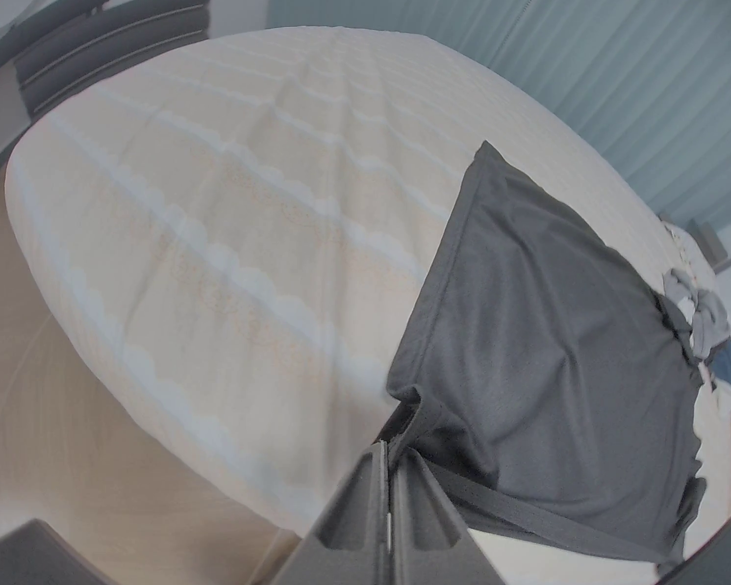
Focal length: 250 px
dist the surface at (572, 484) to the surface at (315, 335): 0.21 m
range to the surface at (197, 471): 0.10 m
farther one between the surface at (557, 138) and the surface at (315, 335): The surface at (557, 138)
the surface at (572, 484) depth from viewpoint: 0.12 m
